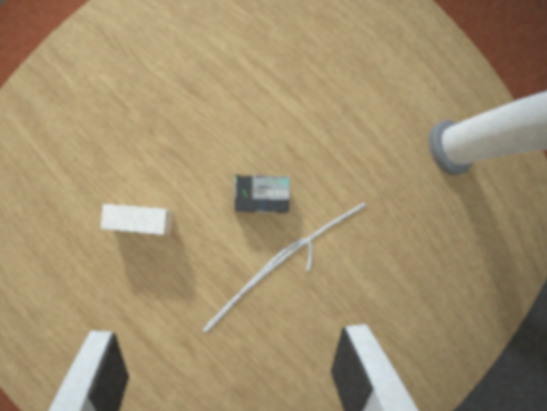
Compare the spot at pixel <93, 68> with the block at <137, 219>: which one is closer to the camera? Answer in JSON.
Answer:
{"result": "block at <137, 219>"}
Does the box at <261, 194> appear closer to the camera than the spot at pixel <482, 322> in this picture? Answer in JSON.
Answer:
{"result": true}
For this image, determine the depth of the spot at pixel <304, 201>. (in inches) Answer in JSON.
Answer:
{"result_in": 16.1}
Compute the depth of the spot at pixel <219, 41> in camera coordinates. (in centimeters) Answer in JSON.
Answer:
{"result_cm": 41.5}
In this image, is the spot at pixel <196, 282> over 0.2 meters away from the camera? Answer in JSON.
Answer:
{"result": true}
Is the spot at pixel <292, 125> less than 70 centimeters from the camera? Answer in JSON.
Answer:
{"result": true}
